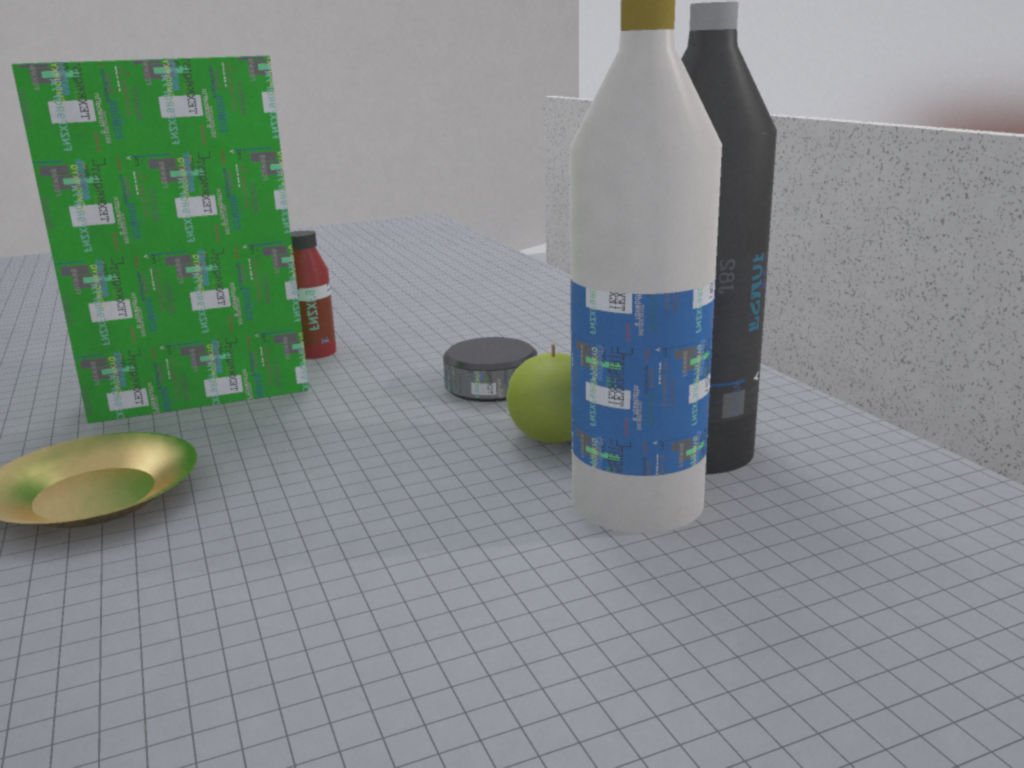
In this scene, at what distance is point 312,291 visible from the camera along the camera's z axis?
884 millimetres

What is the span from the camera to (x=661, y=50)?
492mm

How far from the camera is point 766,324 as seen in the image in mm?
1195

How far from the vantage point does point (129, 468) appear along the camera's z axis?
66.8 centimetres

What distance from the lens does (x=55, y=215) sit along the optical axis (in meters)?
0.70

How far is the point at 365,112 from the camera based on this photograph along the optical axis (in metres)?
4.59

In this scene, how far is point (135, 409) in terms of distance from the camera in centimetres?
77.2

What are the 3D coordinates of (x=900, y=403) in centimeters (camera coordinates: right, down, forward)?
(43.1, 2.2, 99.9)

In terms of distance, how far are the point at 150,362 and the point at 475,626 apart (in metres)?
0.43

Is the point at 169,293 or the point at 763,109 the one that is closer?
the point at 763,109

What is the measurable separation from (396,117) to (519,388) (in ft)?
14.30

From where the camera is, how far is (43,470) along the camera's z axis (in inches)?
25.72

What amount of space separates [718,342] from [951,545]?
7.42 inches

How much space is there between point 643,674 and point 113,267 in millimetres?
539

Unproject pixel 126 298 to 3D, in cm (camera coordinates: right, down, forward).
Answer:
(-31.8, -7.0, 74.1)

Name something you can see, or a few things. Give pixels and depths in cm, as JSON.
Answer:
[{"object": "can", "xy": [484, 367], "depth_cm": 76.9}, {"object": "plate", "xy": [92, 478], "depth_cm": 65.4}]

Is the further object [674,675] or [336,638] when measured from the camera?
[336,638]

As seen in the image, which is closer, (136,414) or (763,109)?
(763,109)
